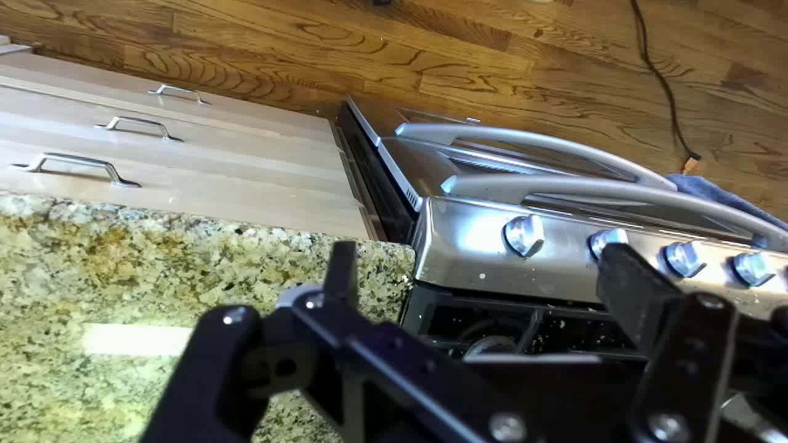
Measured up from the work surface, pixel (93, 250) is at 0 mm.
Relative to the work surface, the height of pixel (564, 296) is 23 mm.
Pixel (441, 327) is 17 mm above the work surface.
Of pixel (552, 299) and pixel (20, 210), pixel (552, 299) is higher.
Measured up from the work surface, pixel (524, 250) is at 19 mm.
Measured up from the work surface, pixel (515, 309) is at 22 mm.
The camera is 443 mm above the work surface.
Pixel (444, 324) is 16 mm above the work surface.
